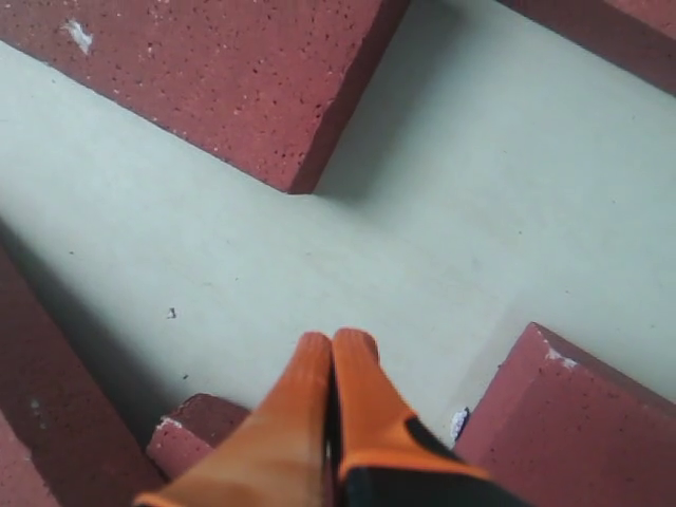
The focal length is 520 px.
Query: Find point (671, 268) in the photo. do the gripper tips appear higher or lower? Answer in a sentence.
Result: The gripper tips are lower in the photo.
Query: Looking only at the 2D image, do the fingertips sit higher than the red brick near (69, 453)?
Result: Yes.
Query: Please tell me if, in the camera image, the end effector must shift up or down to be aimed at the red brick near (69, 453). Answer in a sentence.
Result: In the wrist camera image, pointing straight at the red brick near (69, 453) requires the gripper to move down.
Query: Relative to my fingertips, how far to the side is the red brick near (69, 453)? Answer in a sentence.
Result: The horizontal offset in the image from the tool tip to the red brick near (69, 453) is 11.1 centimeters to the left.
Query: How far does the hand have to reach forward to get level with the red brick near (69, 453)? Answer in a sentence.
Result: Measured along the approach axis, the fingertips are short of the red brick near (69, 453) by 7.4 centimeters.
